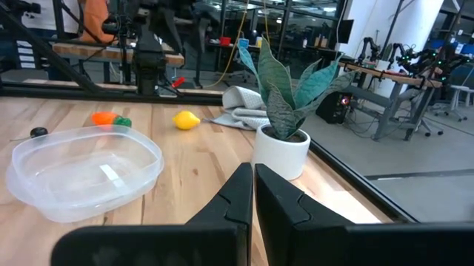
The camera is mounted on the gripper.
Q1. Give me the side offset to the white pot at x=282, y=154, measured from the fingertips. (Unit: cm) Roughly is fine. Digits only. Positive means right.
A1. 7

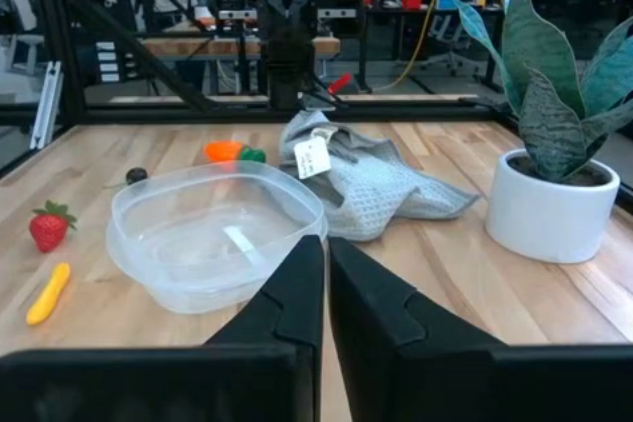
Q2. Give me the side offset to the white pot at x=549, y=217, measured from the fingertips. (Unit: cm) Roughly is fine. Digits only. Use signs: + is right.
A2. 21

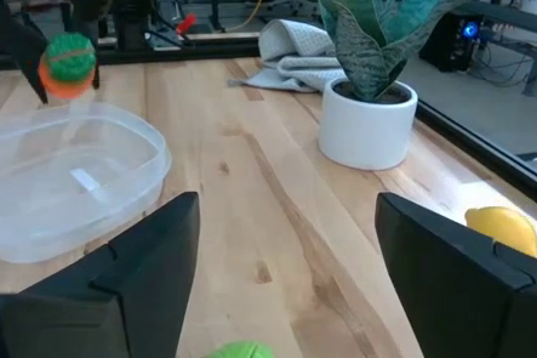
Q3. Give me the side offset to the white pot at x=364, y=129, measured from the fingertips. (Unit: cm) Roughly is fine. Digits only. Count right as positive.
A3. 9

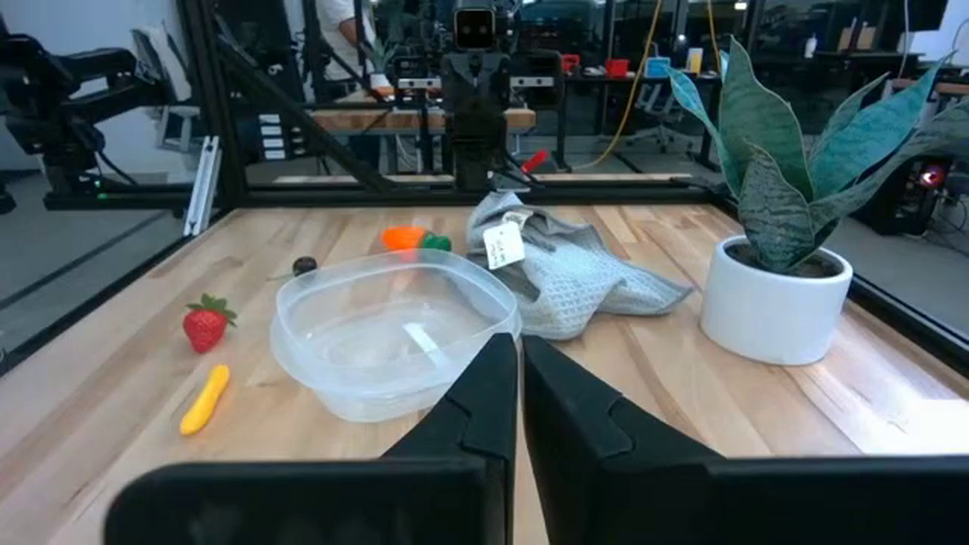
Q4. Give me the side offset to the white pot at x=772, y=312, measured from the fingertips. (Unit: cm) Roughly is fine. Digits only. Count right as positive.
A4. 21

